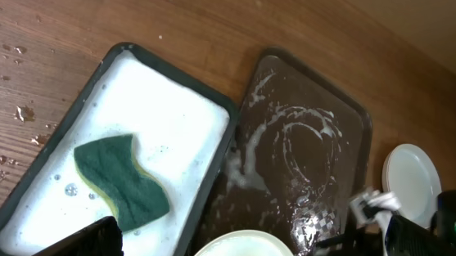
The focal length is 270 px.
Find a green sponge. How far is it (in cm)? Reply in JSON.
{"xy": [110, 171], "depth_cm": 29.9}
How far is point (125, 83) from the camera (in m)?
0.34
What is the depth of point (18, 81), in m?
0.30
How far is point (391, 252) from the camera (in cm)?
9.1
